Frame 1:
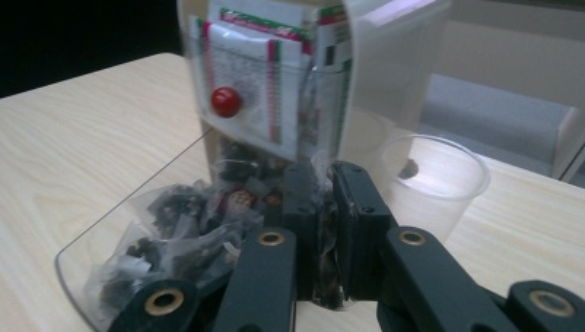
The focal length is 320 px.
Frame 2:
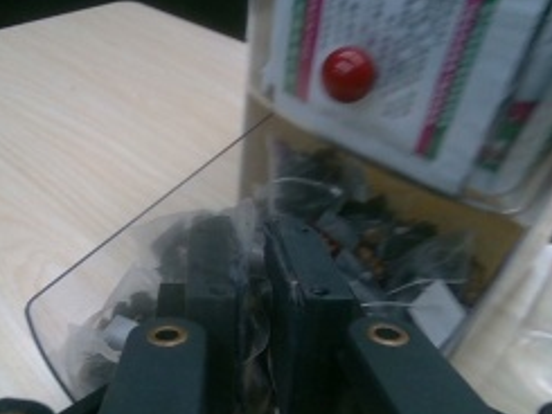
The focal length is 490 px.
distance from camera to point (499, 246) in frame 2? 19.5 cm
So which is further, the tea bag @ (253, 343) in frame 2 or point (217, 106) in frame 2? point (217, 106) in frame 2
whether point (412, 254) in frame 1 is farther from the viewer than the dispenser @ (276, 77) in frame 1 nope
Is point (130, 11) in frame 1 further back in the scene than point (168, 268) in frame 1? yep
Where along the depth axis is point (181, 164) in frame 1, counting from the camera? 23.9 cm
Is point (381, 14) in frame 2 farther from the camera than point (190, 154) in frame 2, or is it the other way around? point (190, 154) in frame 2
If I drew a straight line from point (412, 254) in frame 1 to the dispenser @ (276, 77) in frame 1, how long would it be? 11.8 cm
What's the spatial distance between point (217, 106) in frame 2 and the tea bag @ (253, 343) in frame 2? 35.5 cm
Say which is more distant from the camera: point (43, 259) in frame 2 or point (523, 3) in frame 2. point (43, 259) in frame 2
